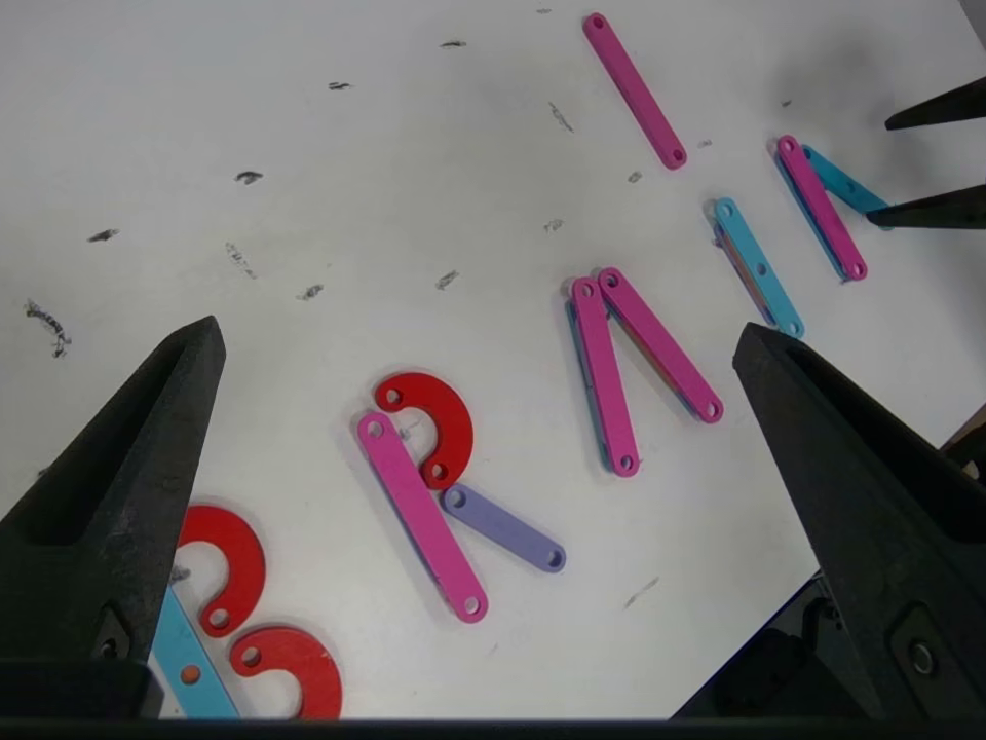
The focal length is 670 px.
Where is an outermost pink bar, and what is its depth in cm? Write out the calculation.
Location: (792, 160)
Opposite edges: (781, 137), (860, 280)
Span in the image = √((860 − 781)² + (280 − 137)²) = 163 px
True span ≈ 13.0 cm
Distance = focal length × true span ÷ span in the image = 670 × 13.0 ÷ 163 = 53.4 cm
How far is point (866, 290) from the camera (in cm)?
53.9
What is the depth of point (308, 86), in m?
0.409
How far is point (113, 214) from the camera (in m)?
0.356
